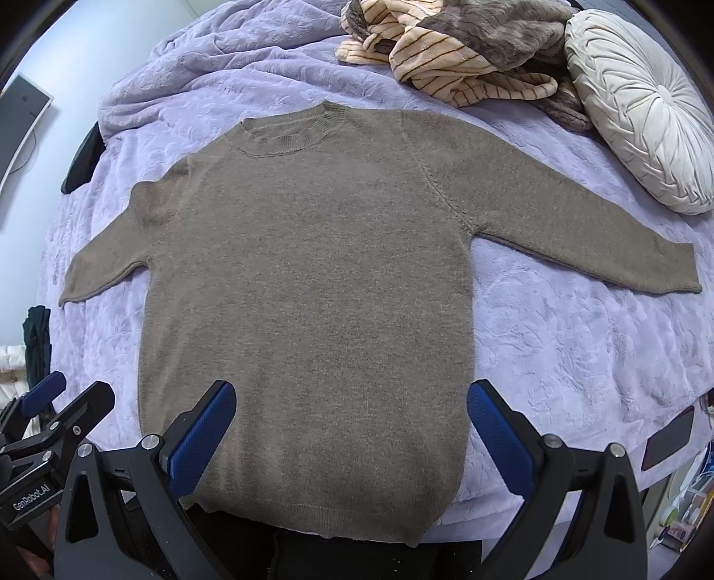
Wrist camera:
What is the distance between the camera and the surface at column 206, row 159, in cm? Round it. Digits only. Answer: 32
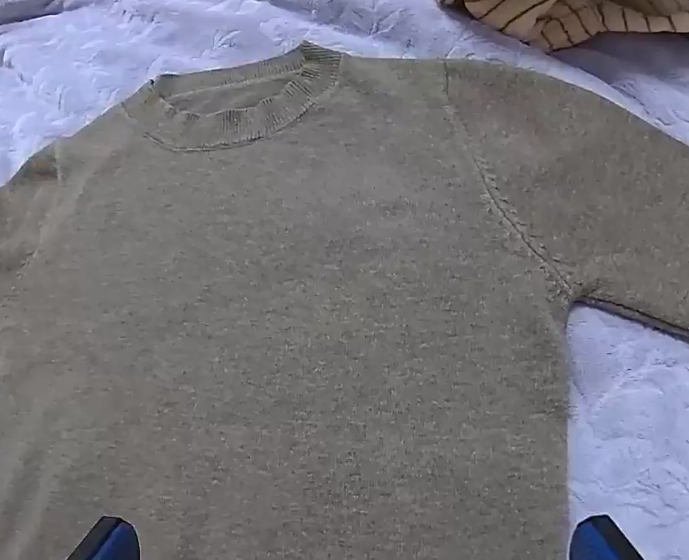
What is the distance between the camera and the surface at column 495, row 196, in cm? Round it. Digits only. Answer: 28
